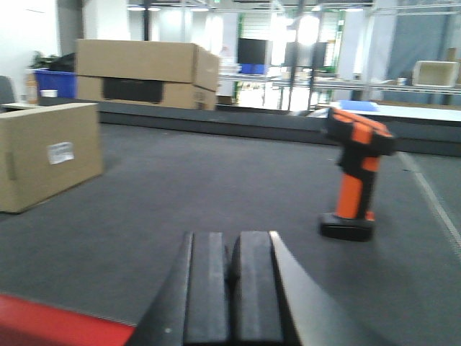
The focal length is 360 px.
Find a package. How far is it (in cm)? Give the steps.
Location: (141, 72)
Opposite edges: (76, 69), (217, 77)
Size in pixels = √((217 − 76)² + (77 − 69)²) = 141 px
Actual size ≈ 52.4 cm
Distance from the camera = focal length × actual size ÷ size in pixels = 360 × 52.4 ÷ 141 = 133.8 cm
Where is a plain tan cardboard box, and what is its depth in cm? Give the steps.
Location: (50, 148)
Opposite edges: (44, 106), (52, 195)
Size in pixels = √((52 − 44)² + (195 − 106)²) = 89 px
Actual size ≈ 15.4 cm
Distance from the camera = focal length × actual size ÷ size in pixels = 360 × 15.4 ÷ 89 = 62.3 cm
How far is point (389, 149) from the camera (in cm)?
46.0
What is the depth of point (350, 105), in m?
2.329
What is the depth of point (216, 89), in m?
1.474
